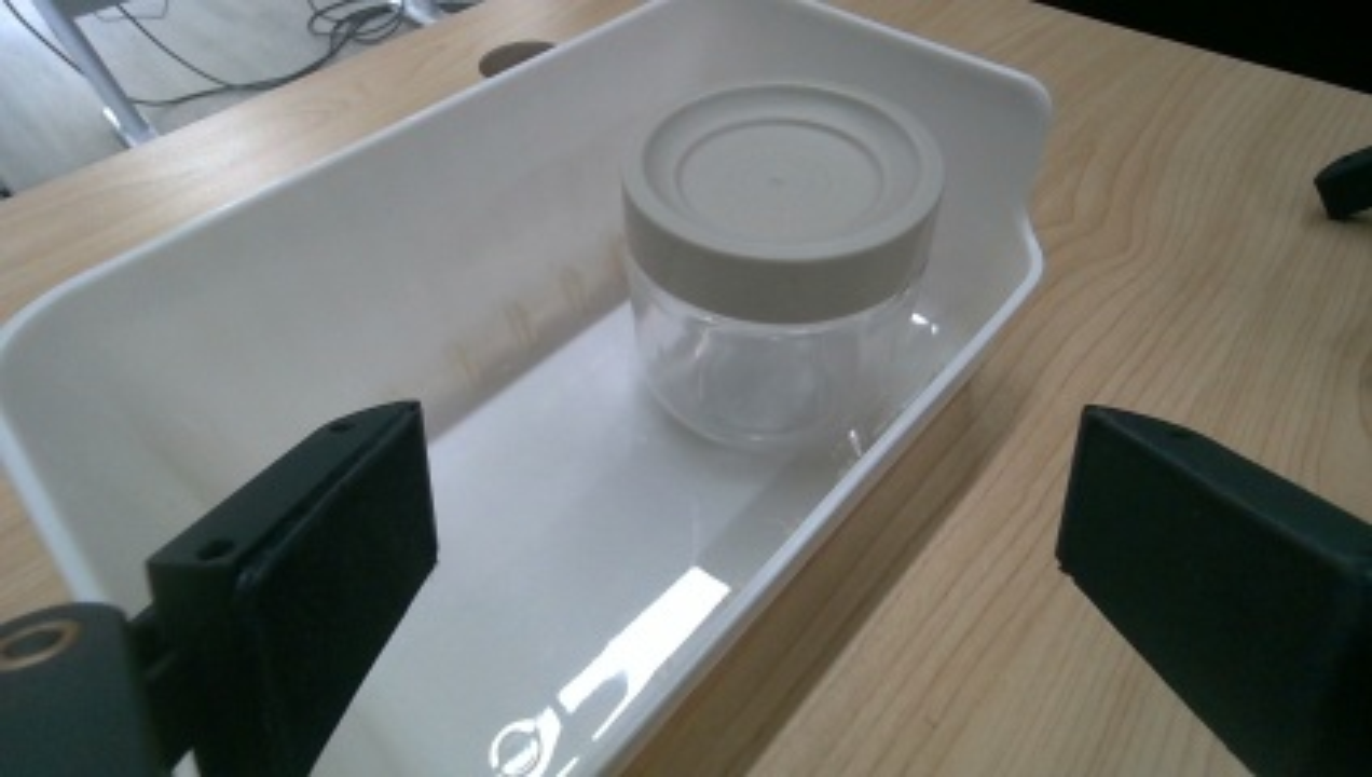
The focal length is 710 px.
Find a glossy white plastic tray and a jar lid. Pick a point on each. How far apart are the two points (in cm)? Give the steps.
Glossy white plastic tray: at (406, 276), depth ≈ 20.8 cm
Jar lid: at (784, 176), depth ≈ 17.7 cm
Gap in the image plane ≈ 11.0 cm
Depth gap = 20.8 − 17.7 = 3.1 cm
Distance = √(gap in the image plane² + depth gap²) = √(11.0² + 3.1²) = 11.4 cm
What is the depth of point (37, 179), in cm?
149.7
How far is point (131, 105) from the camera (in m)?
1.55
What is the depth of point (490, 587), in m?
0.20
